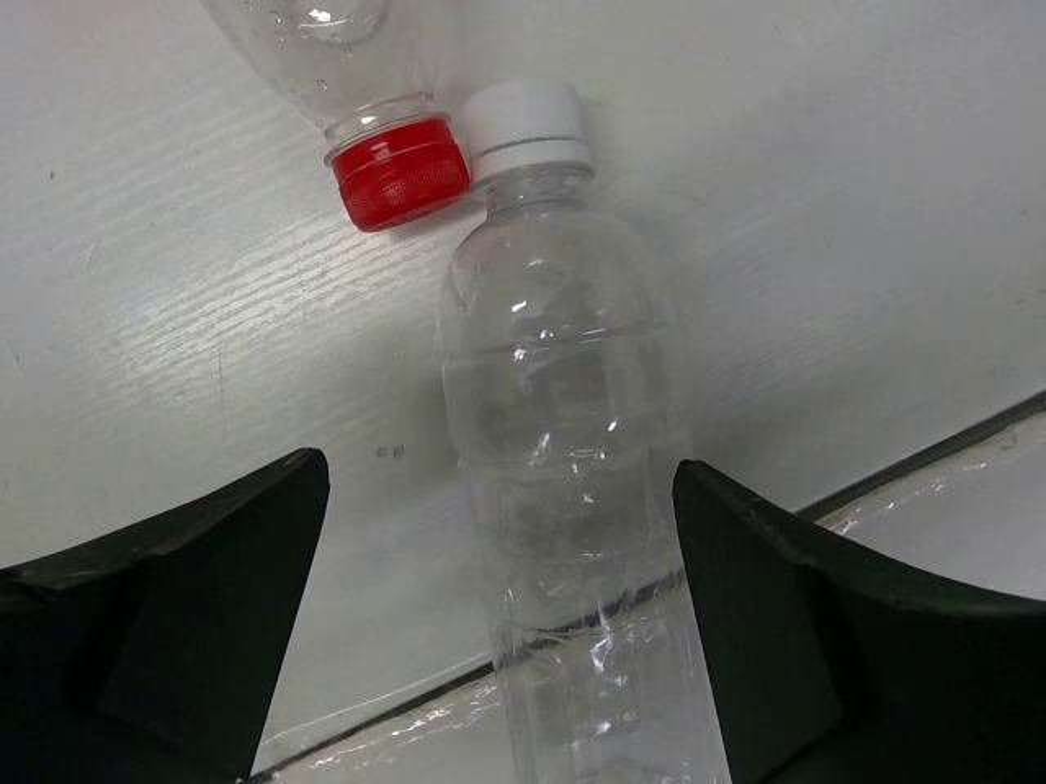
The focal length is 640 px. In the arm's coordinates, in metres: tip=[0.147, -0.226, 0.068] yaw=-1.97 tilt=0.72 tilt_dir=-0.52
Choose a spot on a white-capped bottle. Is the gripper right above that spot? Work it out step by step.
White-capped bottle: pixel (558, 325)
Where the gripper would land: (486, 420)
Gap right in the picture ≈ 0.019 m
Gap up in the picture ≈ 0.031 m
Picture right, in the arm's axes = (cos(yaw), sin(yaw)) = (cos(-1.97), sin(-1.97)) = (-0.389, -0.921)
Picture up, in the arm's axes = (-sin(yaw), cos(yaw)) = (0.921, -0.389)
Move = gap right × picture right + gap up × picture up = 0.019 × (-0.389, -0.921) + 0.031 × (0.921, -0.389) = (0.021, -0.030) m
Target = tip + move = (0.147, -0.226) + (0.021, -0.030) = (0.168, -0.256) m
Length of the move = √(0.021² + (-0.030)²) = 0.037 m
Lined up (within 0.02 m)? 0.037 ≥ 0.02, so no
